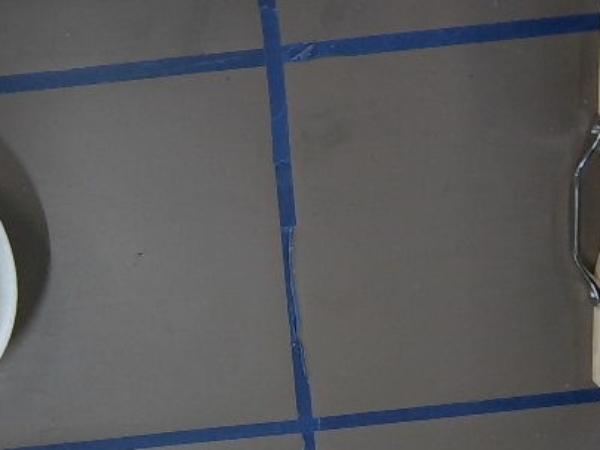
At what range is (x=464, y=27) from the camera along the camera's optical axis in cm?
40.1

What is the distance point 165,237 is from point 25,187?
88 mm

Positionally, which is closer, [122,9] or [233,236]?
[122,9]

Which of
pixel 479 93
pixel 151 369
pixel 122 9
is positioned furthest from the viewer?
pixel 151 369

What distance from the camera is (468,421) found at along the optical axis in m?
0.463

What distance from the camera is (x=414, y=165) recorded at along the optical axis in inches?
16.45

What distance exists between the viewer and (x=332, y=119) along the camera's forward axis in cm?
40.8

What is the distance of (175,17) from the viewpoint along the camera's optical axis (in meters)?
0.387

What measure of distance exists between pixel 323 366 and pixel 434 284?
0.289ft

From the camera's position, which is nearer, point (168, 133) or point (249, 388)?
point (168, 133)

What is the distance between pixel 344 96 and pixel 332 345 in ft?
0.515

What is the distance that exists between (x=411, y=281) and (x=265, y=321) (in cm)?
9.5

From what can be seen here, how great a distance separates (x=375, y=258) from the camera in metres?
0.431

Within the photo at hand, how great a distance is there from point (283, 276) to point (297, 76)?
0.122 meters

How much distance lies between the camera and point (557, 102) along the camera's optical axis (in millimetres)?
415

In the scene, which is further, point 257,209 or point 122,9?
point 257,209

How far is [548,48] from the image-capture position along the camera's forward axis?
1.335 ft

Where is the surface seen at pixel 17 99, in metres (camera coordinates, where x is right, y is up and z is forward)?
(-0.163, 0.072, 0.392)

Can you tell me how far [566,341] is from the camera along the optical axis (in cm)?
45.4

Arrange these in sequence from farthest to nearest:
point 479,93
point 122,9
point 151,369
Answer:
point 151,369
point 479,93
point 122,9

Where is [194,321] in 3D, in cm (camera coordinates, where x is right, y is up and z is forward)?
(-6.7, -6.1, 43.3)

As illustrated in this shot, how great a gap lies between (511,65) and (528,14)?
0.030 metres

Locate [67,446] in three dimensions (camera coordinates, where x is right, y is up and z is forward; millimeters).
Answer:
(-154, -147, 448)
